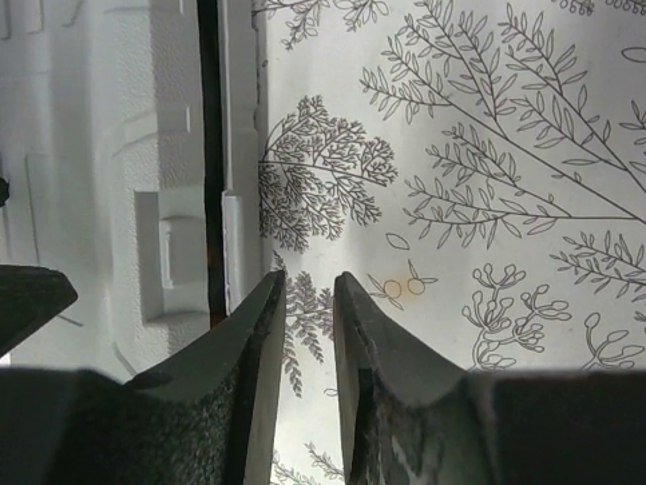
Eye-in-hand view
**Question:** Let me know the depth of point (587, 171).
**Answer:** It's 15.1 centimeters away.

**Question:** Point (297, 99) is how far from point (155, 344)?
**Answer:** It comes to 10.1 centimeters.

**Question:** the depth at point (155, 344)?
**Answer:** 17.8 centimeters, roughly.

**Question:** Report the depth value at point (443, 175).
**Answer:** It's 17.2 centimeters away.

